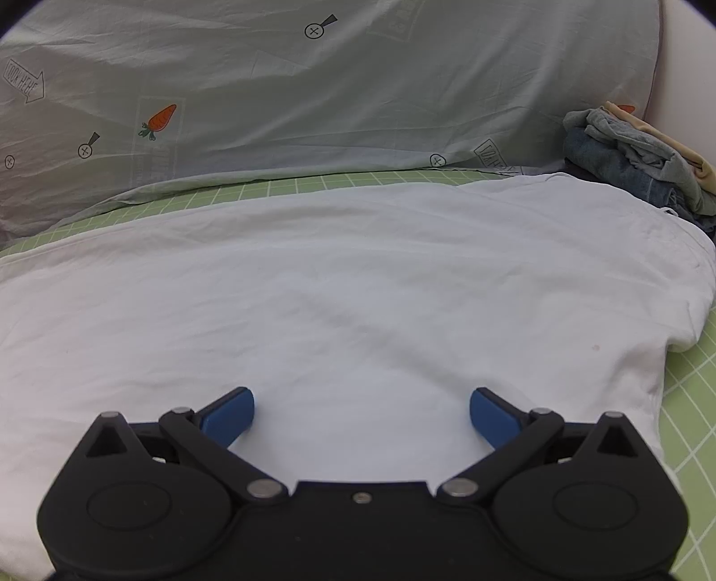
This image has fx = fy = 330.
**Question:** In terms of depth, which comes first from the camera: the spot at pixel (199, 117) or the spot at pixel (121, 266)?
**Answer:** spot at pixel (121, 266)

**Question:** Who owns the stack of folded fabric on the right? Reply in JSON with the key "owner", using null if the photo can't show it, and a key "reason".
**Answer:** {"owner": null, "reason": "The photo doesn't show who owns the folded fabric."}

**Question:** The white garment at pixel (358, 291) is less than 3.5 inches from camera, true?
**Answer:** No.

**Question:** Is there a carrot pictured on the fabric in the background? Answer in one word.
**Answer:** Yes

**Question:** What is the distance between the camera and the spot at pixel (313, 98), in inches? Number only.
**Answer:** 16.8

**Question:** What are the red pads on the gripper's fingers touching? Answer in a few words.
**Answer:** The pads are blue, not red.

